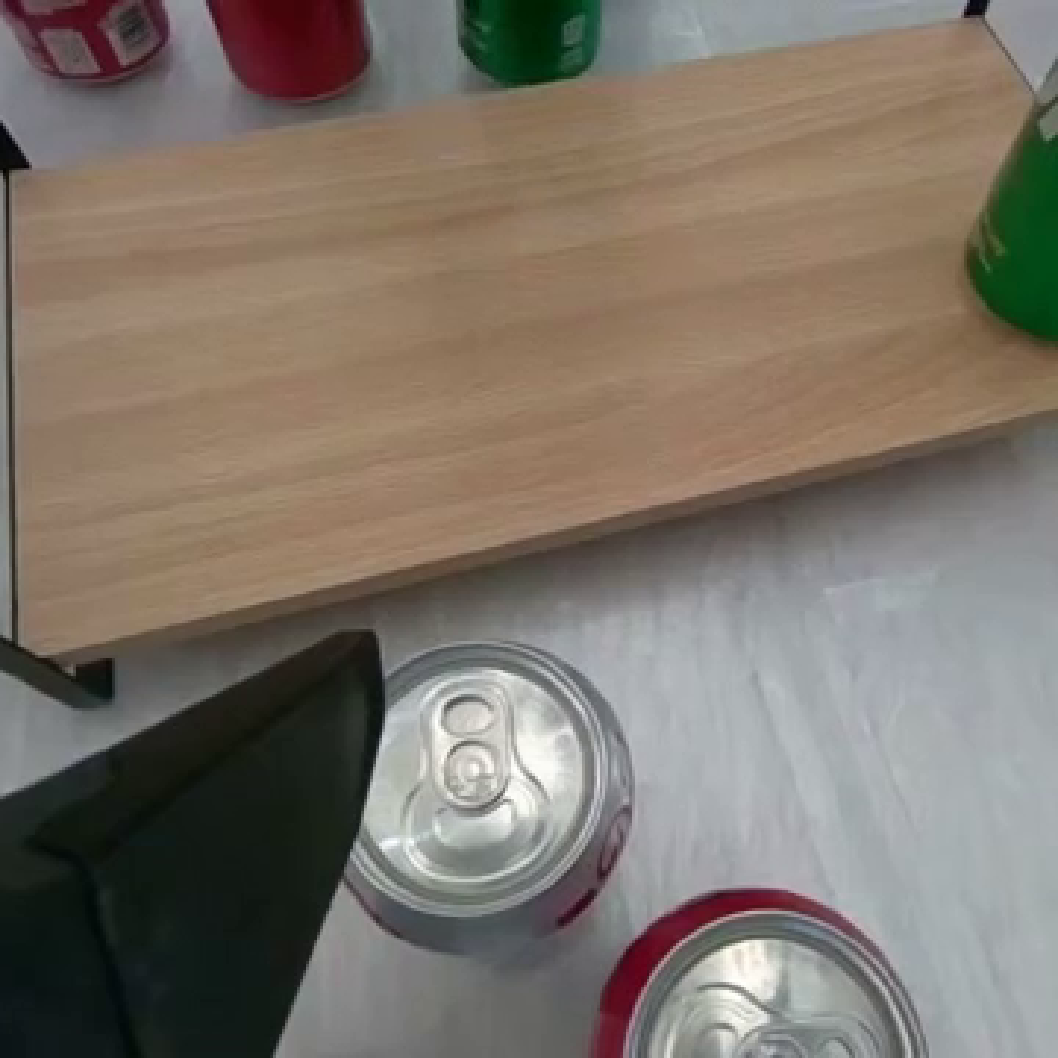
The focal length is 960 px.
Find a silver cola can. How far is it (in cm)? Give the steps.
Location: (501, 806)
Edges: (465, 954), (531, 649)
Span in pixels = √((531 - 465)² + (954 - 649)²) = 312 px
Physical span ≈ 6.1 cm
Distance = focal length · physical span / span in pixels = 960 · 6.1 / 312 = 18.8 cm
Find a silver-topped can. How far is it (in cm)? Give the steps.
Location: (753, 974)
Edges: (612, 974), (894, 974)
Span in pixels = 894 - 612 = 282 px
Physical span ≈ 5.5 cm
Distance = focal length · physical span / span in pixels = 960 · 5.5 / 282 = 18.7 cm
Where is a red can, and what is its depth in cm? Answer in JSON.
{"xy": [80, 45], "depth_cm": 40.4}
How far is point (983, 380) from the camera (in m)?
0.324
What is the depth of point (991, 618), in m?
0.338
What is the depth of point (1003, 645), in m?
0.334
